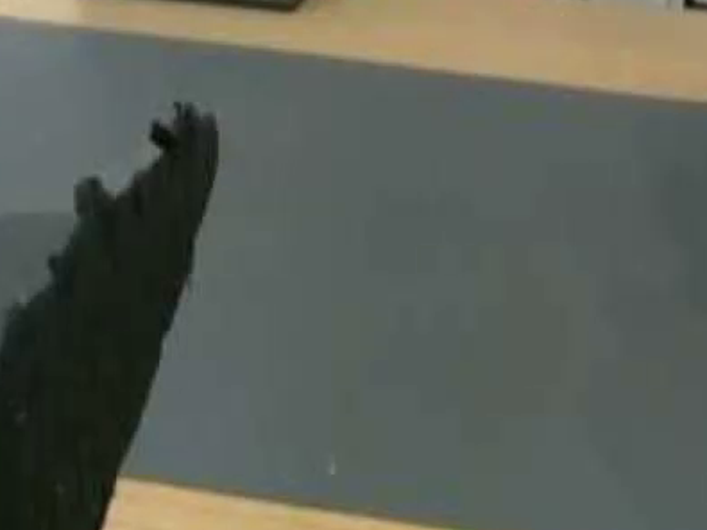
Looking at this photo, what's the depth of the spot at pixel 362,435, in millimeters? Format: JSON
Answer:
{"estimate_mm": 346}
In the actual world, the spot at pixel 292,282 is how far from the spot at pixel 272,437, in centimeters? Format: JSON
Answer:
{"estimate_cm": 9.3}
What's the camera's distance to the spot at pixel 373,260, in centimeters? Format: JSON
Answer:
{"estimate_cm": 44.1}
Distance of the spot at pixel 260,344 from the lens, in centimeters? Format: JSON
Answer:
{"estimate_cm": 39.2}
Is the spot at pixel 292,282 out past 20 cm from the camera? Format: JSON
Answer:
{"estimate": true}
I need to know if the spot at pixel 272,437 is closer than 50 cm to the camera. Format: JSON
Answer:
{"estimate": true}
